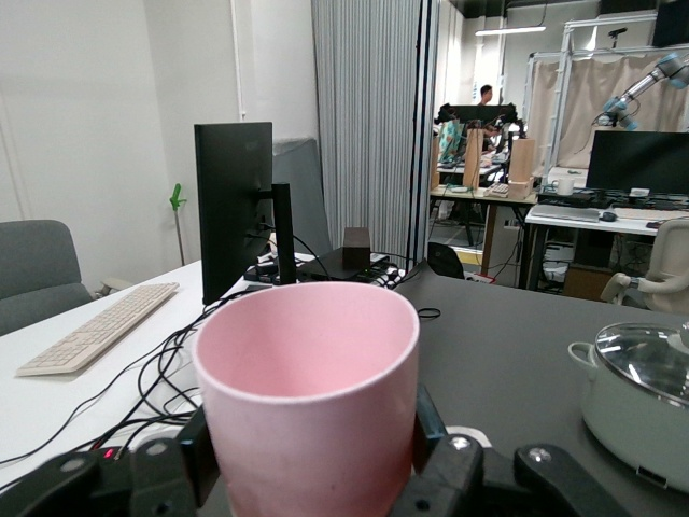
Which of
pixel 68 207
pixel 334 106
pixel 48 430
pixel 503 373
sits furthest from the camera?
pixel 334 106

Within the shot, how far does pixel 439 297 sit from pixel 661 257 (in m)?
1.16

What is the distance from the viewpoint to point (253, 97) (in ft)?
7.04

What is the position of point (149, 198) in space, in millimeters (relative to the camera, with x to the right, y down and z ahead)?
(-1183, -382, 2468)

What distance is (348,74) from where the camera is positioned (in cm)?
244.0

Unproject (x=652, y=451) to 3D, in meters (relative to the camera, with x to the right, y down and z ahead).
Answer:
(0.394, 0.244, 0.535)

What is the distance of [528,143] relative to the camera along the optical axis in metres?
2.46

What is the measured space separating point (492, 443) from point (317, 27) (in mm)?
2499

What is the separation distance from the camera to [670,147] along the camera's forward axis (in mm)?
2183

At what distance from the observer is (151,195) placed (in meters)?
2.47

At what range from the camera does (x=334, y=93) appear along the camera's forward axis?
2.51 metres

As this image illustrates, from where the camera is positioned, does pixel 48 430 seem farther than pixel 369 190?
No

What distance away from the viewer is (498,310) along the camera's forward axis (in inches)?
41.88

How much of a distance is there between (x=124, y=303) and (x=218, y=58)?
1.59m

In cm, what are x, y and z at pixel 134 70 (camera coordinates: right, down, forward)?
(-117.8, -105.9, 227.5)

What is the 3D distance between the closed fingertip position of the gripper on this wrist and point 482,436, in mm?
558

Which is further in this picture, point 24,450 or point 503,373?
point 503,373

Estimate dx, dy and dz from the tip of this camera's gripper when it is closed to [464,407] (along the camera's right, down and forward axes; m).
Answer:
(0.208, 0.183, 0.541)

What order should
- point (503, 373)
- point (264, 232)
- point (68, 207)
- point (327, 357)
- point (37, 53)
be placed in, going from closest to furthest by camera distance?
point (327, 357), point (503, 373), point (264, 232), point (37, 53), point (68, 207)

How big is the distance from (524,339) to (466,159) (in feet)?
6.86

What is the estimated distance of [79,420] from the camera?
0.68 meters

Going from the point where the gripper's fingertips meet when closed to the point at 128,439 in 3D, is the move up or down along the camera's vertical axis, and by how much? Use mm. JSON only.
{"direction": "down", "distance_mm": 210}

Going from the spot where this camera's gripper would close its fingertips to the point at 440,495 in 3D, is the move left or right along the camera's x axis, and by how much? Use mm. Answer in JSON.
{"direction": "right", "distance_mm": 29}

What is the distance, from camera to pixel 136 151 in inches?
92.75

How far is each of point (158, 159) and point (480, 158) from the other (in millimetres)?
2040

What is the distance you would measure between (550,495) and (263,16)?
2425mm

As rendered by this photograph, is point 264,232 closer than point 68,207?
Yes
